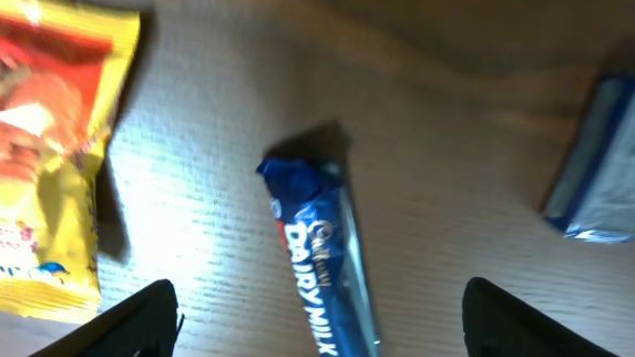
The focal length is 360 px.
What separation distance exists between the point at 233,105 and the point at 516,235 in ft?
0.541

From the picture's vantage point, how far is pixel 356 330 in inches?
7.00

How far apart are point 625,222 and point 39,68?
0.255m

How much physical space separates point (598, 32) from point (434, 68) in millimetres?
78

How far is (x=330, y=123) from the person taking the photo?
0.160 metres

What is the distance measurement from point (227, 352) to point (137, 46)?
163 millimetres

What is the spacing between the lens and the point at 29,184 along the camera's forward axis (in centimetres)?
12.3

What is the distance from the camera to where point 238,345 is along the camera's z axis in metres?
0.200

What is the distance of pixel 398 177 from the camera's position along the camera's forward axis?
0.573 ft

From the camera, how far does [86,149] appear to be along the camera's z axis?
5.44 inches

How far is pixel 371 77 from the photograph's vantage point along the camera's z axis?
0.155 m

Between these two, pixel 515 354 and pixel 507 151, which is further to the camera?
pixel 507 151

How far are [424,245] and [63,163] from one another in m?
0.168

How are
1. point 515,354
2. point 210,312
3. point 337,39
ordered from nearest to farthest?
point 515,354 → point 337,39 → point 210,312

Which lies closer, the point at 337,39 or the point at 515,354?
the point at 515,354

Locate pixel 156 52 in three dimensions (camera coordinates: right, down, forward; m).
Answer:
(-0.063, -0.049, 0.139)

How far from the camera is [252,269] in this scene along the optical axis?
0.183 metres

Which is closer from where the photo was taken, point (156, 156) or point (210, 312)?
point (156, 156)

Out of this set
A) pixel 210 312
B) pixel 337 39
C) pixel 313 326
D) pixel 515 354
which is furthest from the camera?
pixel 210 312

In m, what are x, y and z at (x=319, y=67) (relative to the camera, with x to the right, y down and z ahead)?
(0.001, -0.047, 0.150)

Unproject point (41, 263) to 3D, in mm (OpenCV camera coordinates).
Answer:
(-104, 32, 134)

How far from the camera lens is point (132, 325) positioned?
0.074 m

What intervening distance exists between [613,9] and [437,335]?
189mm
